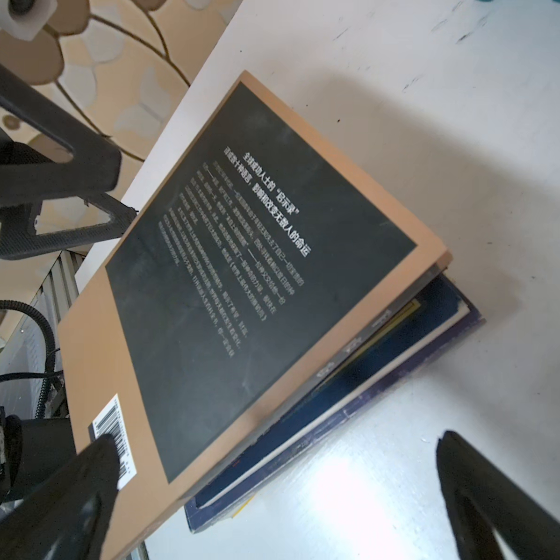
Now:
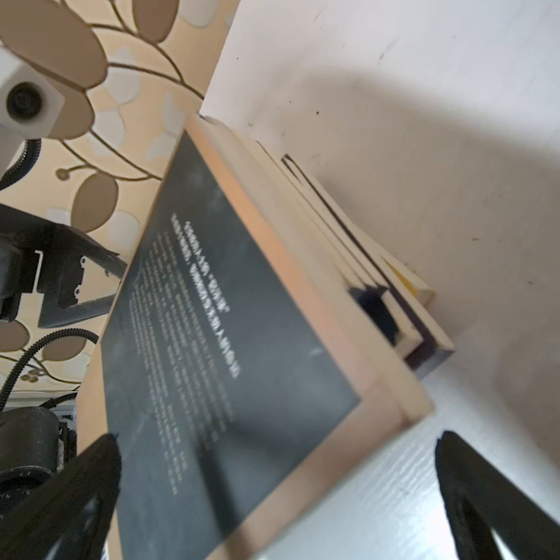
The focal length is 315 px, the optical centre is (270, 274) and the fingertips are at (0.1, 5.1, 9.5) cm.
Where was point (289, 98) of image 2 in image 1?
[306, 102]
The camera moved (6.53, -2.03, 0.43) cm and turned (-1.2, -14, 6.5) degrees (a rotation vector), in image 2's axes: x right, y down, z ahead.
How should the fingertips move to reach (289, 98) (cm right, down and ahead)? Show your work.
In image 1: (306, 102)
Lens distortion: small
Without the rotation = (306, 102) rotated by (1.2, 14, -6.5) degrees = (367, 76)
Shift in x = 367 - 289 = 78 px
Pixels from centre = 367 - 270 = 97 px
Depth = (focal length × move right - pixels from centre × move ahead) / shift = (315 × 6.53 - 97 × 0.43) / 78 = (2056.95 - 41.71) / 78 = 2015.24 / 78 = 25.8 cm
Right of the camera ≈ 1.6 cm
Down from the camera ≈ -13.4 cm
From the fingertips = (right, down, depth) - fingertips = (1.6, -13.4, 25.8) - (0.1, 5.1, 9.5) = (1.5, -18.5, 16.3) cm
Between the fingers? no
